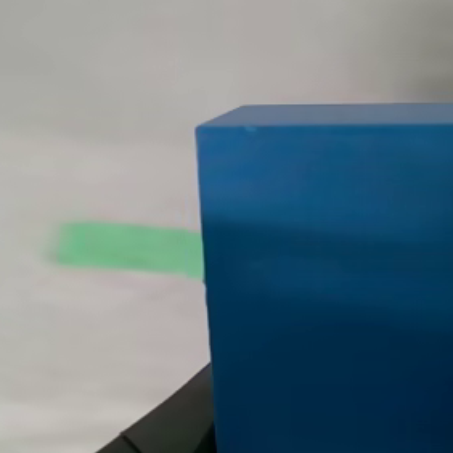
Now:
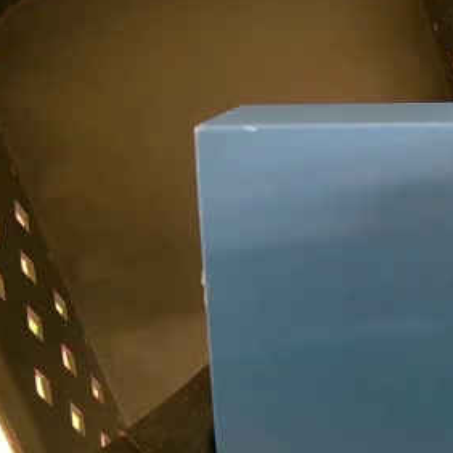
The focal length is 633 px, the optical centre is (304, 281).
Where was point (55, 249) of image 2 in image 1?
out of view
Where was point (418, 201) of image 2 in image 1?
moved
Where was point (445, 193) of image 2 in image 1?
moved
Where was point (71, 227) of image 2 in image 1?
out of view
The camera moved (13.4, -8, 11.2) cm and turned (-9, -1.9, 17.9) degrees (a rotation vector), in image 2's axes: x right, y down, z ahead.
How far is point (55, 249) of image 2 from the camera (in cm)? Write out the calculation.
Same point in image 1: out of view, so can't triangulate
Depth by eye ≈ 17.0 cm
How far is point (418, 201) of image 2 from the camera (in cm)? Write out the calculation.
Same point in image 1: it moved, so can't triangulate
Depth by eye ≈ 6.6 cm
